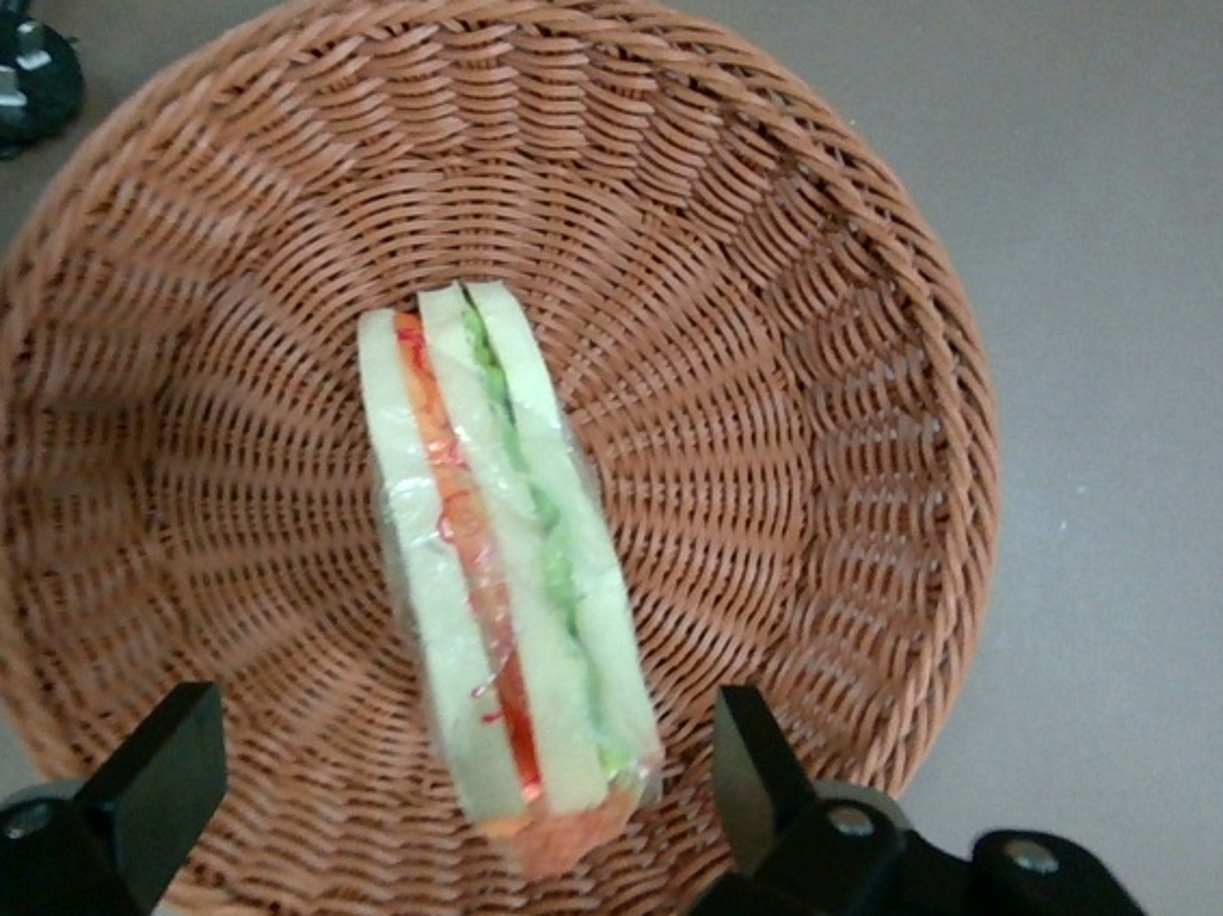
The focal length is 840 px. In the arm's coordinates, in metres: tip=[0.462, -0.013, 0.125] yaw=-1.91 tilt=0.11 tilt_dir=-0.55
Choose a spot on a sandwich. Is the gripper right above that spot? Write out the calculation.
Sandwich: pixel (500, 573)
Where the gripper would land: (478, 680)
Gap right in the image ≈ 0.005 m
Gap up in the image ≈ 0.019 m
Image right, in the arm's axes = (cos(yaw), sin(yaw)) = (cos(-1.91), sin(-1.91)) = (-0.333, -0.943)
Image up, in the arm's axes = (-sin(yaw), cos(yaw)) = (0.943, -0.333)
Move = gap right × image right + gap up × image up = 0.005 × (-0.333, -0.943) + 0.019 × (0.943, -0.333) = (0.016, -0.011) m
Target = tip + move = (0.462, -0.013) + (0.016, -0.011) = (0.478, -0.024) m
Distance to move = √(0.016² + (-0.011)²) = 0.019 m
Lined up (within 0.02 m)? 0.019 < 0.02, so yes
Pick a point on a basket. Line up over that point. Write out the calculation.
Basket: pixel (815, 340)
Where the gripper would land: (478, 680)
Gap right in the image ≈ 0.103 m
Gap up in the image ≈ 0.075 m
Image right, in the arm's axes = (cos(yaw), sin(yaw)) = (cos(-1.91), sin(-1.91)) = (-0.333, -0.943)
Image up, in the arm's axes = (-sin(yaw), cos(yaw)) = (0.943, -0.333)
Move = gap right × image right + gap up × image up = 0.103 × (-0.333, -0.943) + 0.075 × (0.943, -0.333) = (0.036, -0.122) m
Target = tip + move = (0.462, -0.013) + (0.036, -0.122) = (0.498, -0.135) m
Distance to move = √(0.036² + (-0.122)²) = 0.127 m
Lined up before moving (within 0.02 m)? 0.127 ≥ 0.02, so no
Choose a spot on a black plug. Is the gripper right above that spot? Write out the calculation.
Black plug: pixel (9, 70)
Where the gripper would land: (478, 680)
Gap right in the image ≈ -0.139 m
Gap up in the image ≈ 0.157 m
Image right, in the arm's axes = (cos(yaw), sin(yaw)) = (cos(-1.91), sin(-1.91)) = (-0.333, -0.943)
Image up, in the arm's axes = (-sin(yaw), cos(yaw)) = (0.943, -0.333)
Move = gap right × image right + gap up × image up = -0.139 × (-0.333, -0.943) + 0.157 × (0.943, -0.333) = (0.194, 0.079) m
Target = tip + move = (0.462, -0.013) + (0.194, 0.079) = (0.656, 0.066) m
Distance to move = √(0.194² + 0.079²) = 0.209 m
Lined up (within 0.02 m)? 0.209 ≥ 0.02, so no
